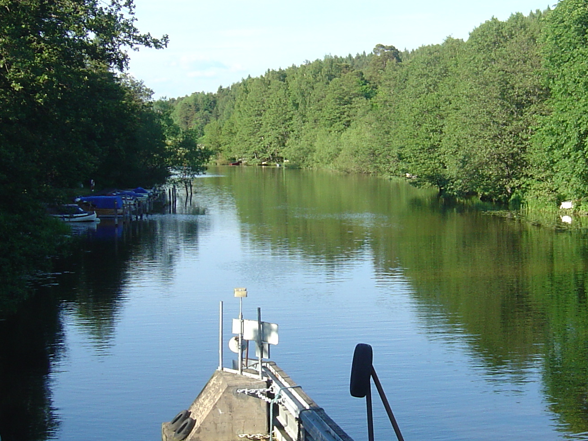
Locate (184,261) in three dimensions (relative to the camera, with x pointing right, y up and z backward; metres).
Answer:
(-5.20, -1.93, -46.75)

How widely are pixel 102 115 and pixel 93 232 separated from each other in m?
31.5

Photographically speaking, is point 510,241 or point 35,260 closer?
point 35,260

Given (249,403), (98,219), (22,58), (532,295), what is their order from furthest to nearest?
(98,219)
(532,295)
(22,58)
(249,403)

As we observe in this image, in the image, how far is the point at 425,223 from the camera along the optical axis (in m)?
61.2

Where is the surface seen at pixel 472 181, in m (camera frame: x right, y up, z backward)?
(14.15, 3.10, -75.54)

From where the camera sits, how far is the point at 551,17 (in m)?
68.5

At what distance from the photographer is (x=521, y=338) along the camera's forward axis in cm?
2791

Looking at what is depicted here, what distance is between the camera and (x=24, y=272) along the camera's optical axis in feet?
91.6

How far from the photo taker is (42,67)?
25.5 m

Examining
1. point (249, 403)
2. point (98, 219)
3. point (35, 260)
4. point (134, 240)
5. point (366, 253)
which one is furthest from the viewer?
point (98, 219)

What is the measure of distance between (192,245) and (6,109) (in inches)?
1105

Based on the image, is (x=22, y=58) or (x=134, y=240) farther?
(x=134, y=240)

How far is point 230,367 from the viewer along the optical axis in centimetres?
2121

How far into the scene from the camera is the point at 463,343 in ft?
89.8

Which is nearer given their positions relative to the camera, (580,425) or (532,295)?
(580,425)

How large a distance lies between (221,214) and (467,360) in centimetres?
4697

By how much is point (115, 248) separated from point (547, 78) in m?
35.4

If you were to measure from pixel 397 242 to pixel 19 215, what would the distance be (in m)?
27.2

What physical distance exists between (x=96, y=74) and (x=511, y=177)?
164 ft

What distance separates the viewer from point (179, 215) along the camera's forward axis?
72909mm

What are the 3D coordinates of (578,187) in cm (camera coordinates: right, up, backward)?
(1867, 215, -6227)

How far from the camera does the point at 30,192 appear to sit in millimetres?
28717
